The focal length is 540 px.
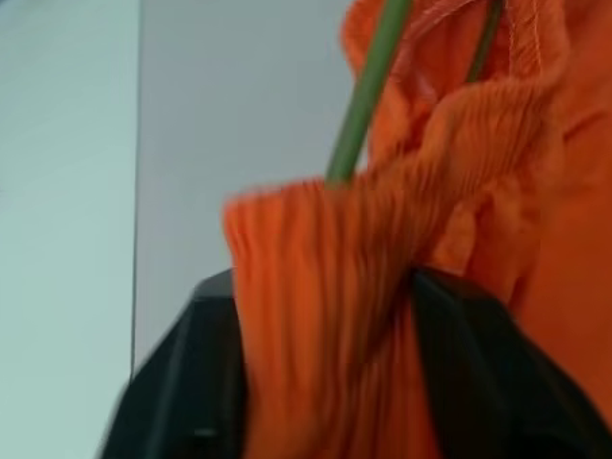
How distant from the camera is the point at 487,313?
0.07m

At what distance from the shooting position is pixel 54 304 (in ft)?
1.16

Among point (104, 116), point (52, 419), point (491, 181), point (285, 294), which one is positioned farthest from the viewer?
point (104, 116)

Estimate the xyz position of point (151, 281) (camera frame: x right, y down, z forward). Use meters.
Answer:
(-0.094, 0.032, 0.321)

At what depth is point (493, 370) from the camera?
6.7 centimetres

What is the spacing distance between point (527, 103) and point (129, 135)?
351mm

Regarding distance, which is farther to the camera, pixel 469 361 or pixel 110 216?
pixel 110 216

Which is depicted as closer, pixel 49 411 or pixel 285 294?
pixel 285 294

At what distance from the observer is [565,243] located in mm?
199

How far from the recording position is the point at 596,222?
200 millimetres

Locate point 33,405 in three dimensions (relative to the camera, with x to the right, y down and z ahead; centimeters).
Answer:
(-17.0, 11.0, 31.8)

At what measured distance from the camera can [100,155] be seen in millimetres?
411

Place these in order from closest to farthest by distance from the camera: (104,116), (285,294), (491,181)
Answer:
(285,294) → (491,181) → (104,116)

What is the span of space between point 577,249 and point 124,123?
0.34 metres

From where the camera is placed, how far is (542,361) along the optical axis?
0.07 meters

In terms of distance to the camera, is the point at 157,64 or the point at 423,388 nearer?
the point at 423,388

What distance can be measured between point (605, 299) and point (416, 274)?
13.5 cm

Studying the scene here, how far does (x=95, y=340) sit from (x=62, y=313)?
1.68 inches

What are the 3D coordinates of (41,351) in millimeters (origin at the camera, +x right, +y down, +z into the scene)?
(-173, 80, 337)

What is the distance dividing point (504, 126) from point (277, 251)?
2.42 inches

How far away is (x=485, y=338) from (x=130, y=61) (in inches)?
17.86

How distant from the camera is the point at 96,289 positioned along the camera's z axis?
1.120 ft

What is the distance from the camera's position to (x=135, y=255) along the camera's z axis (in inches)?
13.35
